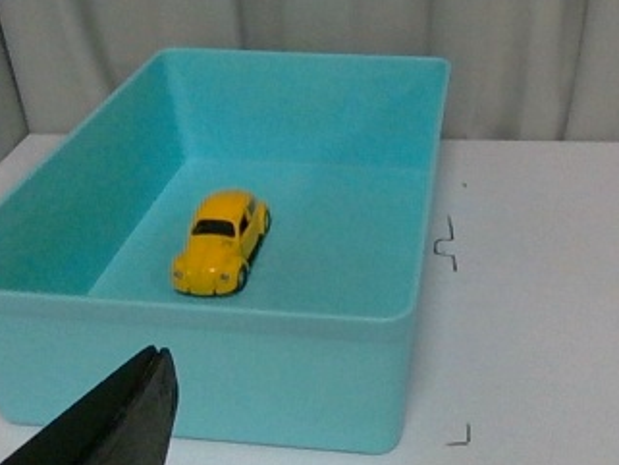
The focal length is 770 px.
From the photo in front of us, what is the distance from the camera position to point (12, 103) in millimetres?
683

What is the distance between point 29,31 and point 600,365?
1.650ft

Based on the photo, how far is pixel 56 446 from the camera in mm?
84

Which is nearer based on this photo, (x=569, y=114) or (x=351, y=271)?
(x=351, y=271)

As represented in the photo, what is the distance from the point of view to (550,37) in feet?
1.92

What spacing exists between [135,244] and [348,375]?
25.8cm

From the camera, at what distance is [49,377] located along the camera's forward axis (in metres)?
0.41

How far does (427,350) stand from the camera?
1.530 ft

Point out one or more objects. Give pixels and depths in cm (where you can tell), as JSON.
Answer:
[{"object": "yellow beetle toy", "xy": [222, 244], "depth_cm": 50.1}, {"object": "turquoise bin", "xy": [299, 363]}]

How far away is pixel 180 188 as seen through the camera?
634 mm

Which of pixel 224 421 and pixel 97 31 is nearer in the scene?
pixel 224 421

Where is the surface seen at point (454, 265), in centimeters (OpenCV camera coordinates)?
(10.3, 2.3, 54.0)

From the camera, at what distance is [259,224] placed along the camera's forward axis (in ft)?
1.81

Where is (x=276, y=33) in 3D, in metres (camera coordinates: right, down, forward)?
(-0.026, -0.161, 0.624)

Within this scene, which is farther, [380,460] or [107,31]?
[107,31]

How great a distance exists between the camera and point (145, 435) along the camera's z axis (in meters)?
0.10

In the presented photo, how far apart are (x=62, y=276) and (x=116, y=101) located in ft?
0.44

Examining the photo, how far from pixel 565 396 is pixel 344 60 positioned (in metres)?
0.30
